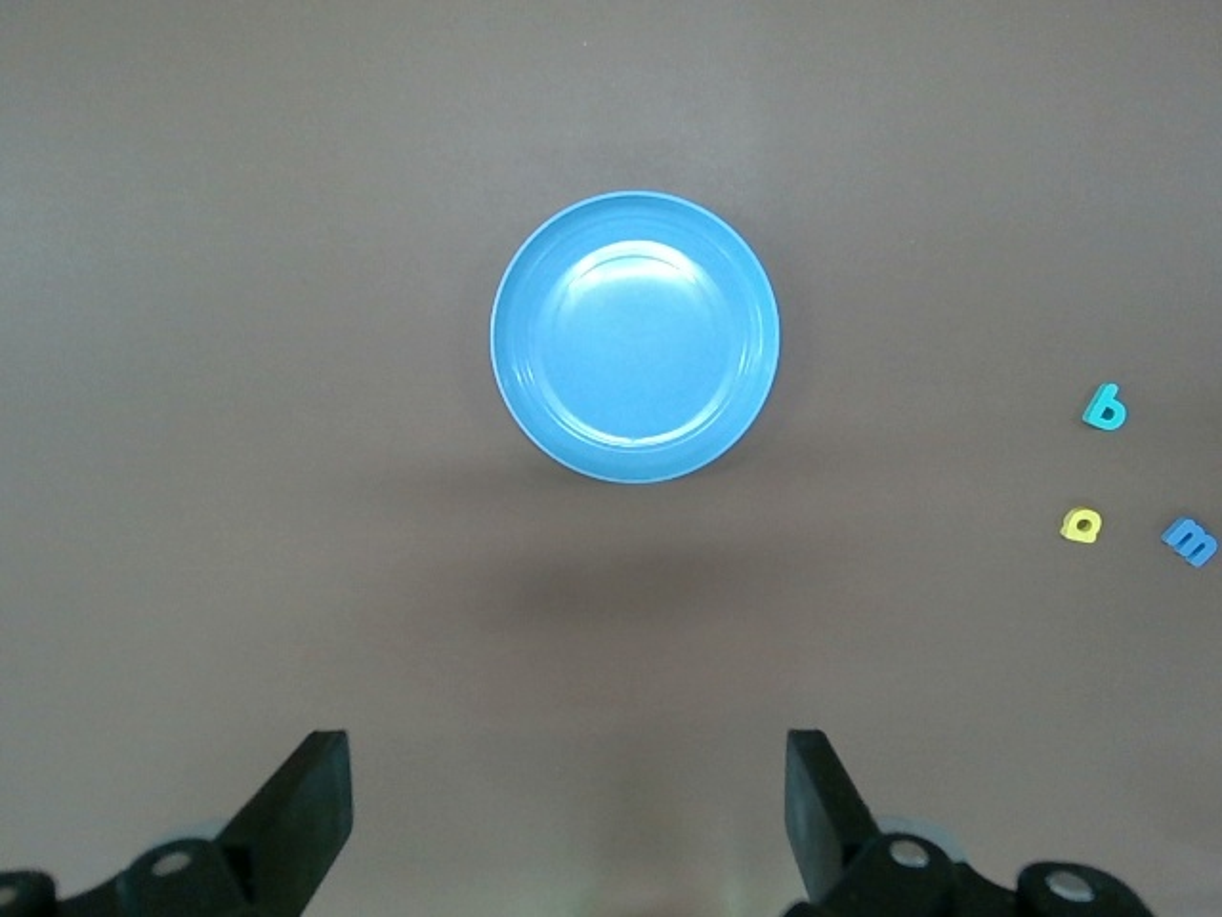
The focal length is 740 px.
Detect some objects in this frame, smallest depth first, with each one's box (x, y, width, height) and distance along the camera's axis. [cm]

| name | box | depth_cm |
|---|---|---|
| blue plate | [491, 191, 288, 292] | 52.3 |
| cyan letter b | [1083, 382, 44, 50] | 53.4 |
| blue letter m | [1161, 518, 57, 49] | 55.5 |

